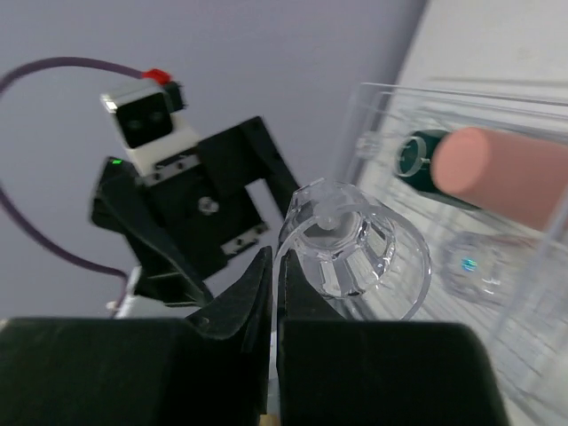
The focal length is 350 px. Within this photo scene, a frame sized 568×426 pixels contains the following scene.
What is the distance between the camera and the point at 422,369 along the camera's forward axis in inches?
1.19

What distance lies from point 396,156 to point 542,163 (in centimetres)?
15.1

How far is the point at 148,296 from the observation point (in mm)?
382

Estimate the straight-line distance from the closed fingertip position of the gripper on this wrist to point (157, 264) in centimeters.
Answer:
14.6

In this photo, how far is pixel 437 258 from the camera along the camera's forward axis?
0.503m

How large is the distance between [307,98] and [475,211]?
0.393 meters

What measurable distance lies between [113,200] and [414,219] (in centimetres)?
45.7

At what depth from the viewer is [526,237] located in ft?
1.258

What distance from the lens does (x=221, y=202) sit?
11.51 inches

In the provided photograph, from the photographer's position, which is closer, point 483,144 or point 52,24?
point 483,144

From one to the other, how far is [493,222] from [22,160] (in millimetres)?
760

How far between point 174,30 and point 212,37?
0.065 meters

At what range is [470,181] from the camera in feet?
0.939

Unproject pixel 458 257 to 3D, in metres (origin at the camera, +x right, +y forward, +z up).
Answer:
(0.162, 0.336, -0.046)

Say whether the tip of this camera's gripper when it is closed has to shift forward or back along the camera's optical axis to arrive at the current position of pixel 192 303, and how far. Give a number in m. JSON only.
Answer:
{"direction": "forward", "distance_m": 0.087}

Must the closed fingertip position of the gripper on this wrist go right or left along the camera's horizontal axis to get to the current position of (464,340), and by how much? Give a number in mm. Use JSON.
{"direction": "right", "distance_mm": 21}

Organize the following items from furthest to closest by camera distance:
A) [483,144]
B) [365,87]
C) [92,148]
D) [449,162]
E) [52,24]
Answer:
[365,87], [92,148], [52,24], [449,162], [483,144]

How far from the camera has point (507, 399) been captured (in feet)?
1.225

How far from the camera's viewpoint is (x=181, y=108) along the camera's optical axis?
28.3 cm

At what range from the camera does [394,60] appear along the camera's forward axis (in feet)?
2.328

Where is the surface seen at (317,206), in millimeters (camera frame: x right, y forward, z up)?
(13, 174, 2)

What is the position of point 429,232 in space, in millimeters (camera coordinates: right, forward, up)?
(210, 526, -34)

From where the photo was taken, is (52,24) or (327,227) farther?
(52,24)

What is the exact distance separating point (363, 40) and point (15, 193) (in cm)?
71.7

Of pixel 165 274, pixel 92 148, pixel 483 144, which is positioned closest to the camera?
pixel 165 274

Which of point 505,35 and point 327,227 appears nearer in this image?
point 327,227

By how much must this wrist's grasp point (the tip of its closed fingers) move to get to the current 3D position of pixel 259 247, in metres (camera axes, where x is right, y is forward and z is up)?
(-0.068, 0.660, -0.066)
